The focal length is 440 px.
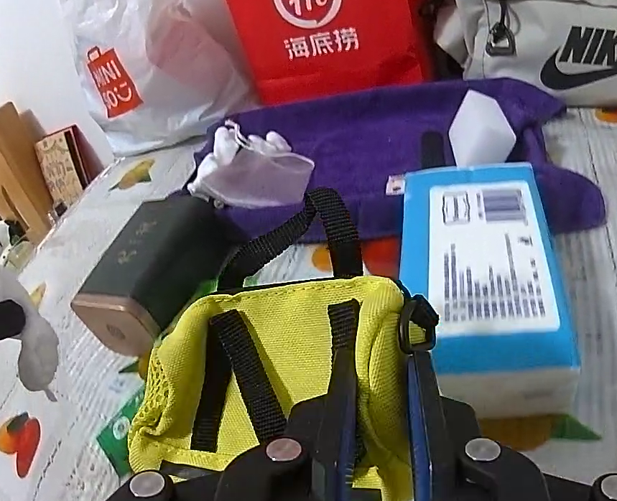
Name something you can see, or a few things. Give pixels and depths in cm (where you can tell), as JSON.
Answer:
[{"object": "yellow mesh pouch", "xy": [274, 374]}, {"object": "blue tissue pack", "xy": [482, 266], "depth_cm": 21.6}]

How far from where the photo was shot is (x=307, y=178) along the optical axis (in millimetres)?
422

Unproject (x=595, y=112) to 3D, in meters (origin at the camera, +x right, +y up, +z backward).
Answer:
(0.309, 0.156, -0.394)

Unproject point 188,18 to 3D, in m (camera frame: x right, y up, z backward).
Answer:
(-0.172, 0.308, -0.523)

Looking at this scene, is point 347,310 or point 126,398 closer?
point 347,310

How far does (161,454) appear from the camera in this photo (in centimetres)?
12.9

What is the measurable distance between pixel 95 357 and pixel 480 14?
20.20 inches

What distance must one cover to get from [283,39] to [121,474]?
485 mm

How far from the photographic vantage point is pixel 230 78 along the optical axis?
1.853ft

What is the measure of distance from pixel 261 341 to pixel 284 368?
0.041 feet

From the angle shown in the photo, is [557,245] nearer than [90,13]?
Yes

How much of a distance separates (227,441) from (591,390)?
0.196 meters

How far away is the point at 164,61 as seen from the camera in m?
0.498

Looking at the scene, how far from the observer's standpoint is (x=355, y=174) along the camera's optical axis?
0.410 metres

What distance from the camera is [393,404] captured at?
0.107 m

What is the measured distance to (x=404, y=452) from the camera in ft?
0.345

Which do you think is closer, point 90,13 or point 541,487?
point 541,487

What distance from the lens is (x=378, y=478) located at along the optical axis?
0.332 ft
